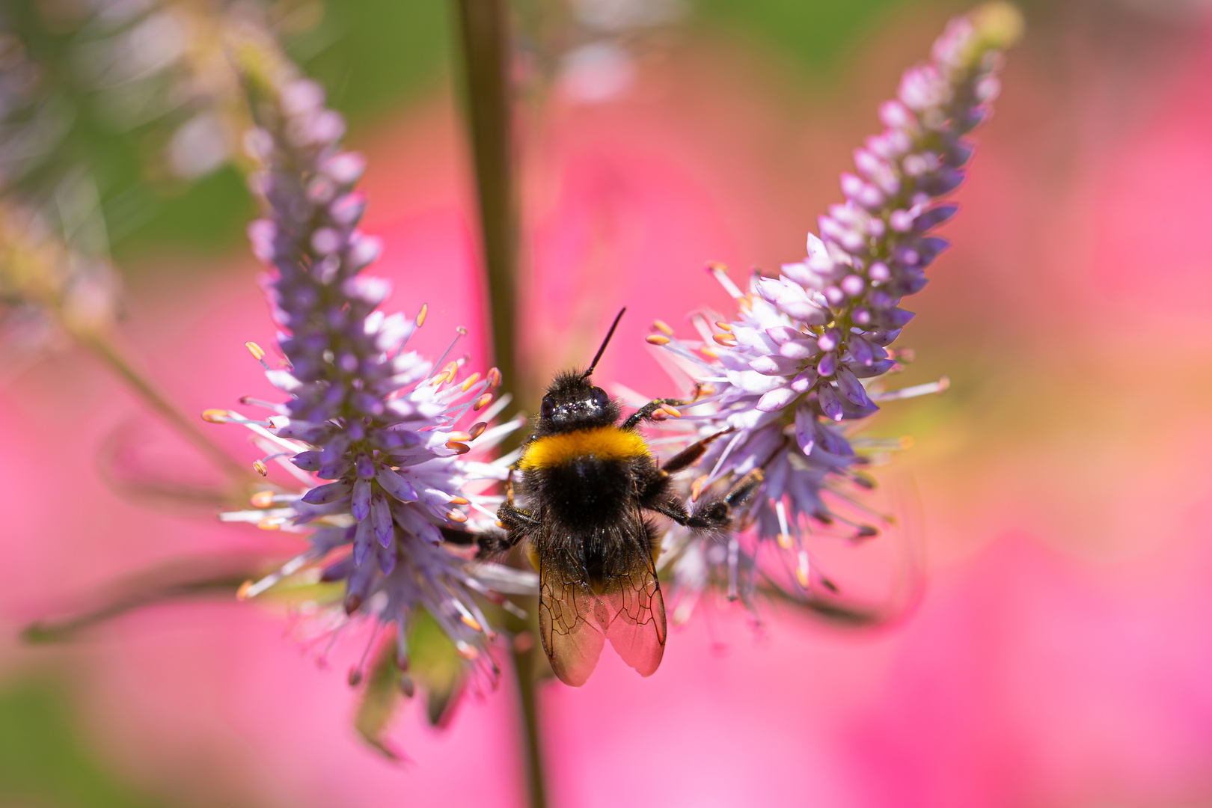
Determine the length of the bumblebee at (600, 524). [centimeters]
1.6 cm
